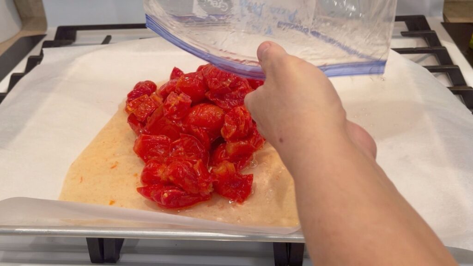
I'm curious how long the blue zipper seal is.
Approximately 250 mm
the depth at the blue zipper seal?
Approximately 567 mm
